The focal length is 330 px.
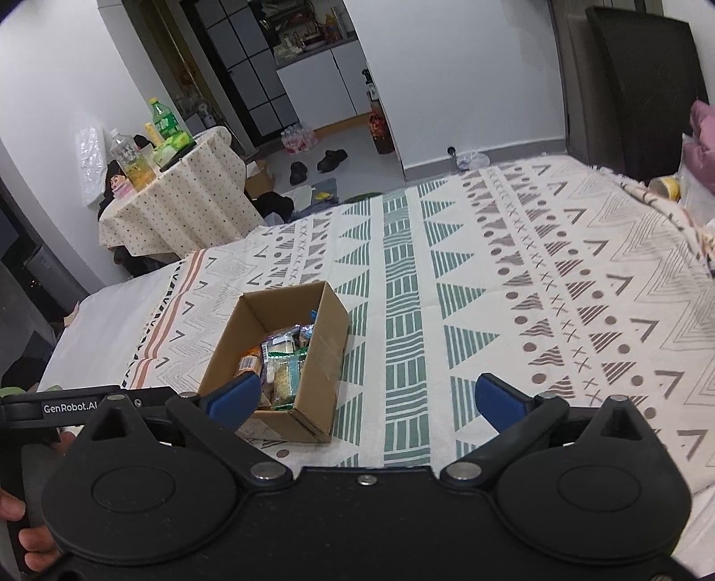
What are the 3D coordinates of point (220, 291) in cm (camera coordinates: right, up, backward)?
(-34.0, 0.4, -72.3)

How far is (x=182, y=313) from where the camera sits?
2.378ft

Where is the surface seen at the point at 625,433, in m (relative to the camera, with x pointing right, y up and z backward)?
(0.069, -0.037, -0.063)

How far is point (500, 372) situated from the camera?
1.218 ft

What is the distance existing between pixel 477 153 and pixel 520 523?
1.700m

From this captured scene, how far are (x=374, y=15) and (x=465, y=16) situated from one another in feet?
1.313

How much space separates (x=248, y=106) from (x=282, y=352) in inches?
132.08

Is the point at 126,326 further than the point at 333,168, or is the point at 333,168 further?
the point at 333,168

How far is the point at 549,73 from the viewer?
117.3cm

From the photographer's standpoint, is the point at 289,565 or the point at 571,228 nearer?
the point at 289,565

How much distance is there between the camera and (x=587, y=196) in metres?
0.495

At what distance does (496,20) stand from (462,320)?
4.765 feet

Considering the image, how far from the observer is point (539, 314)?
407 mm

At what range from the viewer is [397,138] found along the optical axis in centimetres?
152.6

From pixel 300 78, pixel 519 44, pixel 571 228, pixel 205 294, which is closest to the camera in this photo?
pixel 571 228

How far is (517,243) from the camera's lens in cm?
50.6

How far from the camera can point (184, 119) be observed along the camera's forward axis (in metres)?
2.428

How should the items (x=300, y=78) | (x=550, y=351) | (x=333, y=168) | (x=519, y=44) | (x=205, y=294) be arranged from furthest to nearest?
(x=300, y=78)
(x=333, y=168)
(x=519, y=44)
(x=205, y=294)
(x=550, y=351)

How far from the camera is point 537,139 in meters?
1.449

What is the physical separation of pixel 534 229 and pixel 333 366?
398mm

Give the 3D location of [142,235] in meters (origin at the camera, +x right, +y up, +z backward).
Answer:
(-0.737, 0.190, -0.904)

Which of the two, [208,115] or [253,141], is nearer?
[208,115]

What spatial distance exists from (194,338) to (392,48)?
138.7 centimetres
